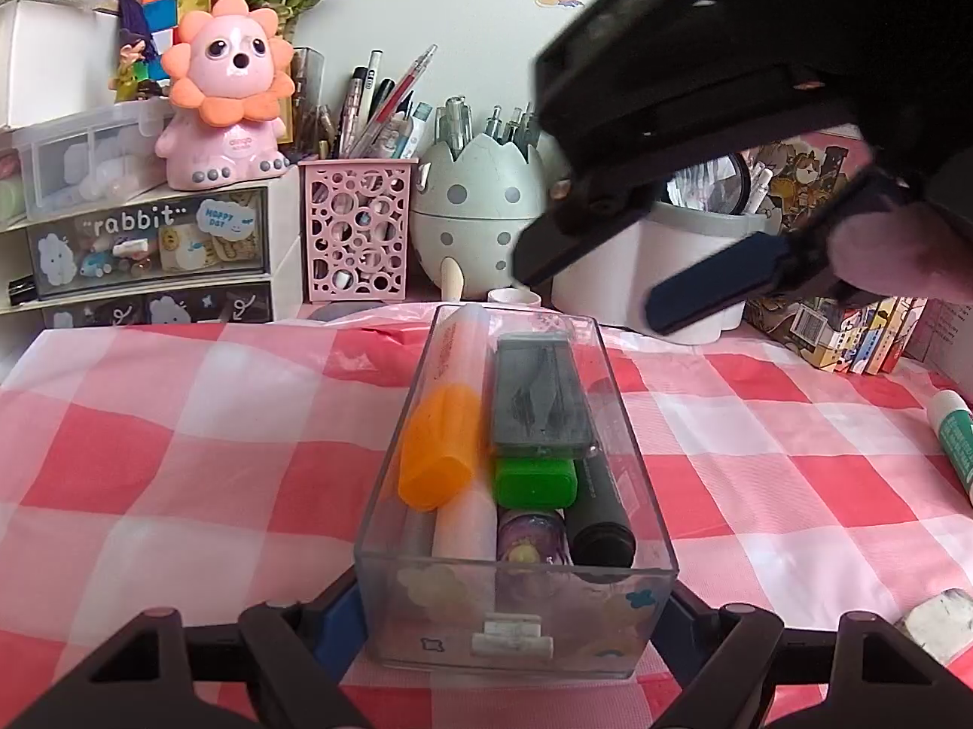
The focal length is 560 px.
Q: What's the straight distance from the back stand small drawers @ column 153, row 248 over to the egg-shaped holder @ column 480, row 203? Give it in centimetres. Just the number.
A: 19
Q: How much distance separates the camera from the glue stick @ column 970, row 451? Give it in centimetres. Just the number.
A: 23
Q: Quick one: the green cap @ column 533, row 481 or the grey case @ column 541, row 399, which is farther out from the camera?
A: grey case
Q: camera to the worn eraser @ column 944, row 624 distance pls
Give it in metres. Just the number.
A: 0.14
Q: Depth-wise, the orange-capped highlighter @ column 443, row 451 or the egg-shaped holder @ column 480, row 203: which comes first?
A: orange-capped highlighter
